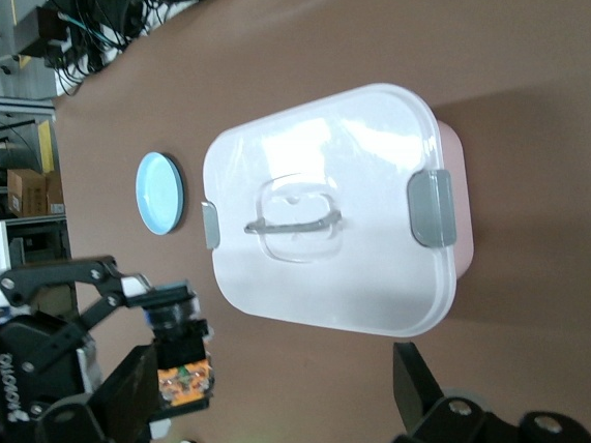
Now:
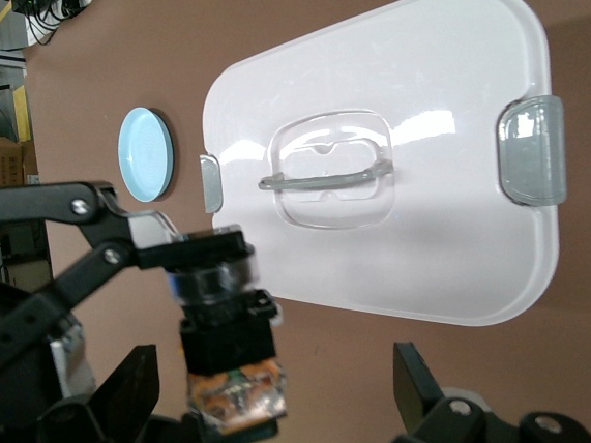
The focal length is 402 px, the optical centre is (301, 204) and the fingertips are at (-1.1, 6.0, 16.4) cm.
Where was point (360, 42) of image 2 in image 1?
[315, 123]
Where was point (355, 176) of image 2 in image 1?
[312, 224]
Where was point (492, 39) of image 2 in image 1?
[400, 127]
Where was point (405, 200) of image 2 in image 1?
[350, 241]
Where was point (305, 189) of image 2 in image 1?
[280, 232]
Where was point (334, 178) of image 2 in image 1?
[298, 226]
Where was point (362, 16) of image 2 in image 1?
[315, 103]
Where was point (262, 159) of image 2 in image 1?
[249, 207]
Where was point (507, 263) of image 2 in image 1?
[419, 289]
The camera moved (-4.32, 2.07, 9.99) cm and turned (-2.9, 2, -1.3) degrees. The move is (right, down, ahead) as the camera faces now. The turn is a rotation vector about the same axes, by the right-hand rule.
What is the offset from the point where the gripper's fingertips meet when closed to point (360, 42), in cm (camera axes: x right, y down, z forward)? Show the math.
Match in image 1: (315, 123)
Lens distortion: small
Without the rotation = (315, 123) rotated by (2.9, -2, 1.3) degrees = (303, 102)
Parallax in y = 102 - 42 = 60 px
Pixels from centre = 102 - 204 = -102 px
Depth = (focal length * move down - pixels from centre * move ahead) / parallax = (402 * 2.07 - (-102) * 9.99) / 60 = (832.14 - (-1018.98)) / 60 = 1851.12 / 60 = 30.9 cm
Right of the camera = (x - centre x) * depth / focal length = (360 - 301) * 30.9 / 402 = 4.5 cm
Down from the camera = (y - centre y) * depth / focal length = (42 - 204) * 30.9 / 402 = -12.5 cm
Offset = (right, down, depth) - fingertips = (4.5, -12.5, 30.9) - (-1.1, 6.0, 16.4) = (5.6, -18.5, 14.5) cm
Between the fingers? no
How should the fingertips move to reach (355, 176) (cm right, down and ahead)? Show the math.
Match in image 1: (312, 224)
Lens distortion: small
Without the rotation = (312, 224) rotated by (2.9, -2, 1.3) degrees = (298, 204)
Parallax in x = 298 - 355 = -57 px
Pixels from centre = 298 - 301 = -3 px
Depth = (focal length * move right - pixels from centre * move ahead) / parallax = (402 * (-4.32) - (-3) * 9.99) / (-57) = (-1736.64 - (-29.97)) / (-57) = -1706.67 / (-57) = 29.9 cm
Right of the camera = (x - centre x) * depth / focal length = (355 - 301) * 29.9 / 402 = 4.0 cm
Down from the camera = (y - centre y) * depth / focal length = (176 - 204) * 29.9 / 402 = -2.1 cm
Offset = (right, down, depth) - fingertips = (4.0, -2.1, 29.9) - (-1.1, 6.0, 16.4) = (5.1, -8.1, 13.5) cm
Between the fingers? no
